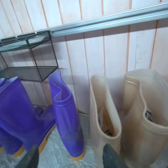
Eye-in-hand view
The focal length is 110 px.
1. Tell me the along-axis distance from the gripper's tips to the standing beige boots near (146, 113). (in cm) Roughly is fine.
around 7 cm
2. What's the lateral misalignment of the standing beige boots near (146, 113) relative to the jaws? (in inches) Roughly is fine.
5 in to the right
